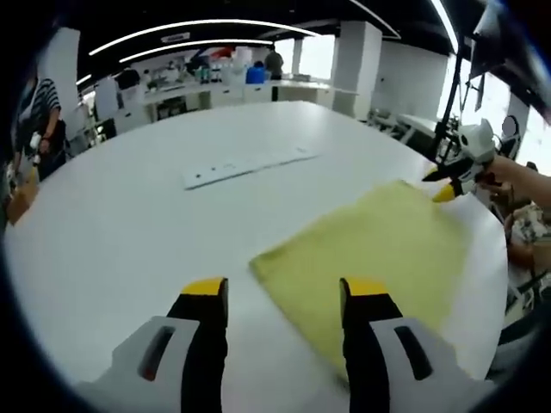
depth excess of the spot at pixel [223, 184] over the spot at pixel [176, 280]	13.2 centimeters
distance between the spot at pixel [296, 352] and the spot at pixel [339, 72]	452.7 centimeters
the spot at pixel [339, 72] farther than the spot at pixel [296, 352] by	308.5 centimeters
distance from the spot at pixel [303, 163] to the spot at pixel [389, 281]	27.1 centimeters
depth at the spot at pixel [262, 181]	30.7 centimeters
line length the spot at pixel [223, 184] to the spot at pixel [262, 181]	6.6 centimeters
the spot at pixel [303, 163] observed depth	36.5 centimeters
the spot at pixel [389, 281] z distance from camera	17.3 centimeters
